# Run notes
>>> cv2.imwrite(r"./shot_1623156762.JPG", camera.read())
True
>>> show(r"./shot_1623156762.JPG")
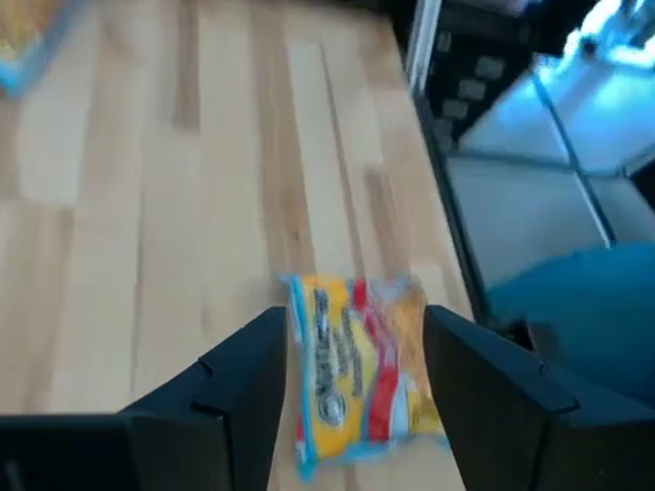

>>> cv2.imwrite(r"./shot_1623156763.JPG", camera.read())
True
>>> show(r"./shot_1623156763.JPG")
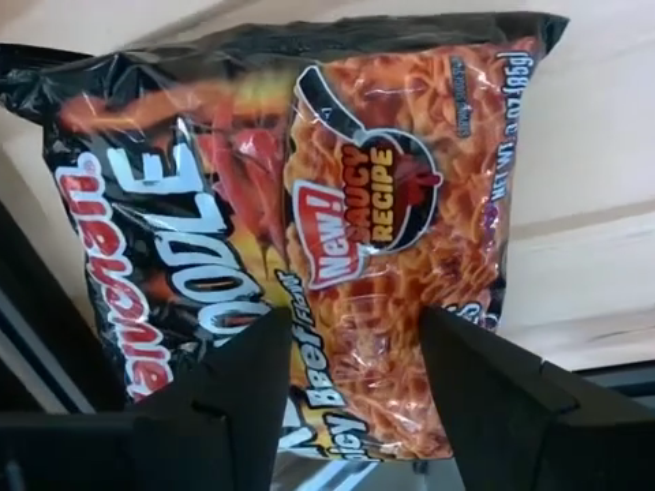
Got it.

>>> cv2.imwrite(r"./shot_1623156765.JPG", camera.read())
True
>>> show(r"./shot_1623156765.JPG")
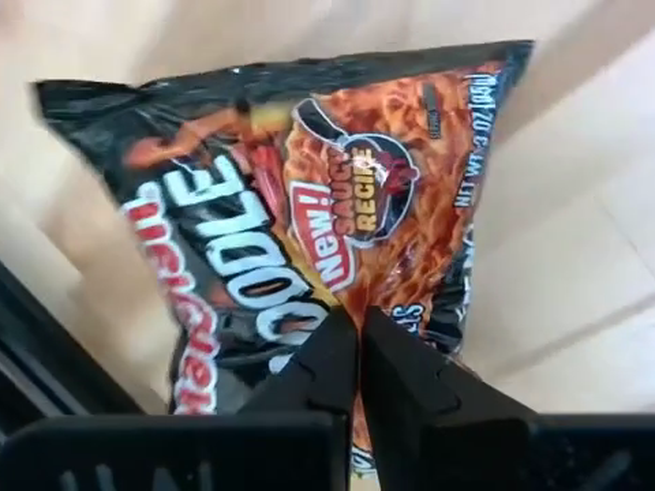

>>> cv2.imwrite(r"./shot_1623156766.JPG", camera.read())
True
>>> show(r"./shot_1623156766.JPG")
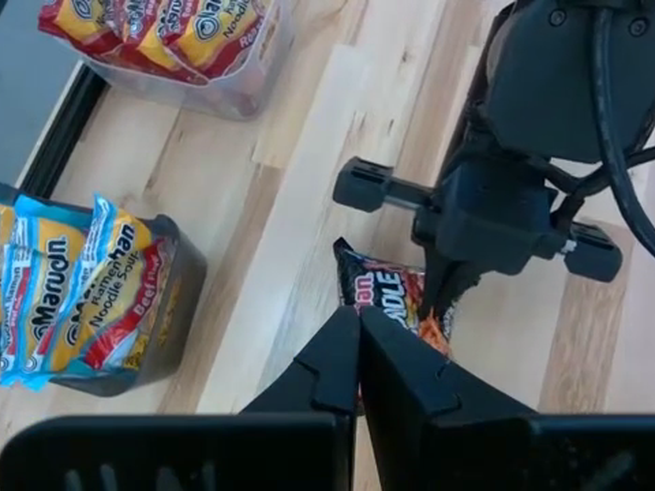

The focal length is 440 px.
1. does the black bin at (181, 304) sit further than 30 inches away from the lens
No
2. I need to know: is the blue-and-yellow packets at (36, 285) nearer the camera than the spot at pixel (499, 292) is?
Yes
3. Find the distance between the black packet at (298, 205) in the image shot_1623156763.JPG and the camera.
About 3.6 inches
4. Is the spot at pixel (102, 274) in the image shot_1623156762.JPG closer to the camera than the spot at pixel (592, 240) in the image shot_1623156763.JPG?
No
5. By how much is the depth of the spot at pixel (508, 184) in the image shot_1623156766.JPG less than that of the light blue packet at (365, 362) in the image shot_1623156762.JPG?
1.8 inches
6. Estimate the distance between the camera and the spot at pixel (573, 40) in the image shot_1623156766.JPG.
About 7.0 inches
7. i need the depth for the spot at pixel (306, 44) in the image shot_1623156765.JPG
About 5.2 inches
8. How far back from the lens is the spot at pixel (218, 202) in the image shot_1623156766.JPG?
About 16.7 inches
